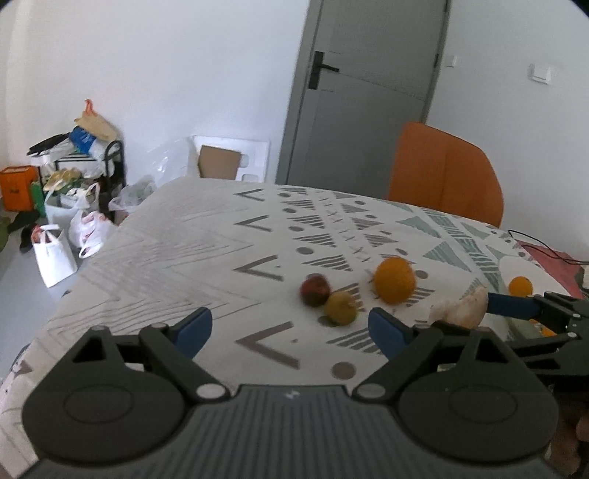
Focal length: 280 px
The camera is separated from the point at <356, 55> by 1.275 meters.
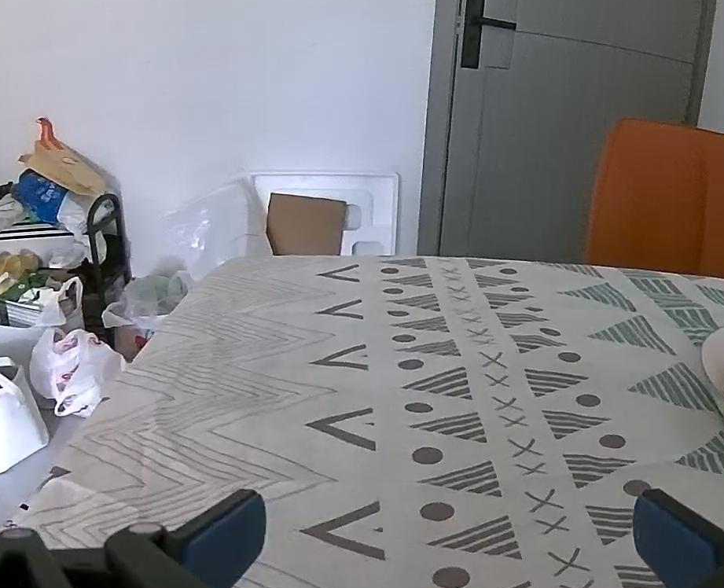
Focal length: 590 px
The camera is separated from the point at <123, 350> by 1.723 meters.
